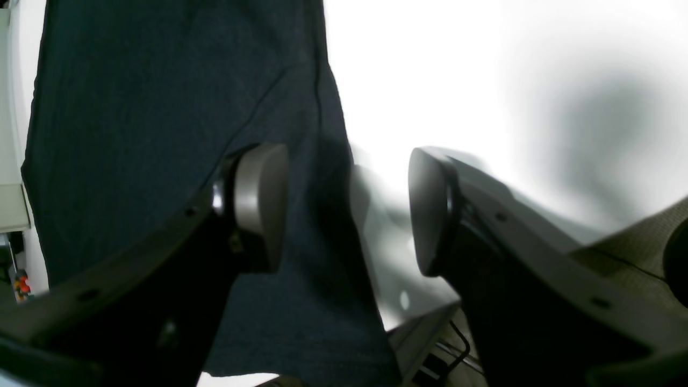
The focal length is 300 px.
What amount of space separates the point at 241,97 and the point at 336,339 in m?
0.15

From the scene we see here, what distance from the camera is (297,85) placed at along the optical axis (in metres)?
0.17

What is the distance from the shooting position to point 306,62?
0.542 ft

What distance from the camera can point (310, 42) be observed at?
0.16 metres

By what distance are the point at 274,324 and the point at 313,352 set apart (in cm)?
2.9

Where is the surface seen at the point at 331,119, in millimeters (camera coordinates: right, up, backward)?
(-7, 41, -161)

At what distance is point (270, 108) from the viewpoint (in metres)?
0.18

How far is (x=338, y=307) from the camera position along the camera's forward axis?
0.17 metres

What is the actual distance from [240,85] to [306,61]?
0.05 meters

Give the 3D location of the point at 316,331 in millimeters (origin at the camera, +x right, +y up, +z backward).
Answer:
(-16, -81, -172)

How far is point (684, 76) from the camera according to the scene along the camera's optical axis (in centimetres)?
9.0

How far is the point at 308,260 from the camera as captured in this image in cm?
16.8

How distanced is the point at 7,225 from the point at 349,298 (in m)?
0.80

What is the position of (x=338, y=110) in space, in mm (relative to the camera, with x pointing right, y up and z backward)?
(-3, 45, -159)

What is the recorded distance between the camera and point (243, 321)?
0.641 ft

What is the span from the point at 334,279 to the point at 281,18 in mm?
153

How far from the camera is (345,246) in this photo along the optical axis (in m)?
0.16
